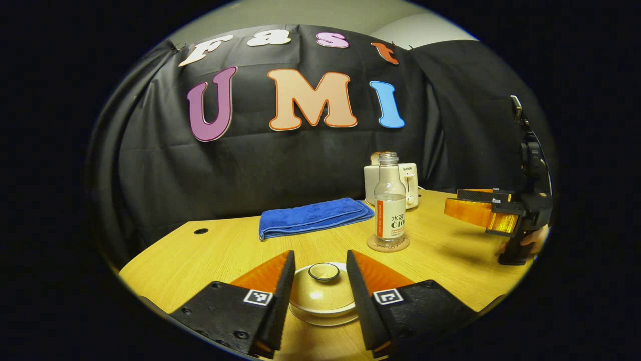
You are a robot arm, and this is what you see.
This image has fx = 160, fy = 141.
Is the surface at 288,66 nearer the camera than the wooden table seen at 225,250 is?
nope
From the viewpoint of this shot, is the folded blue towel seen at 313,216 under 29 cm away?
nope
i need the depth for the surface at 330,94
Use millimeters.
Close to 546 mm.
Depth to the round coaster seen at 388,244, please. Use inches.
9.9 in, roughly.
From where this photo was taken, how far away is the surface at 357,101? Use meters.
0.580 m from the camera.
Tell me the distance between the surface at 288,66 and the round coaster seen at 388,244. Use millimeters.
Best guess: 760 mm.
